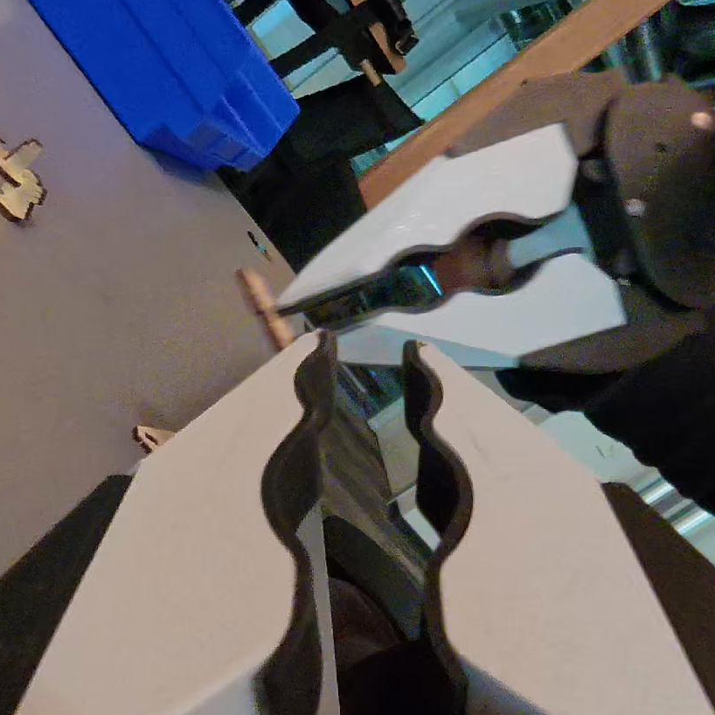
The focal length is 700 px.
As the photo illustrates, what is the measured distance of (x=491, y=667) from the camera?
2.65 inches

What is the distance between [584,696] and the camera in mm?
65

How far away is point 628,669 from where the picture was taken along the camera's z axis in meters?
0.067

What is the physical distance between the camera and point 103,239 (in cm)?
32.9

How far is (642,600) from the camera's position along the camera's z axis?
0.074m

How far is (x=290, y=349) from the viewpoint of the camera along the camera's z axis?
0.411 ft

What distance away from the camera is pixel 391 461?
4060 millimetres

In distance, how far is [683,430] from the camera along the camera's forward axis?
0.353 meters

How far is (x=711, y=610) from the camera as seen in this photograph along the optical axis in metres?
0.073
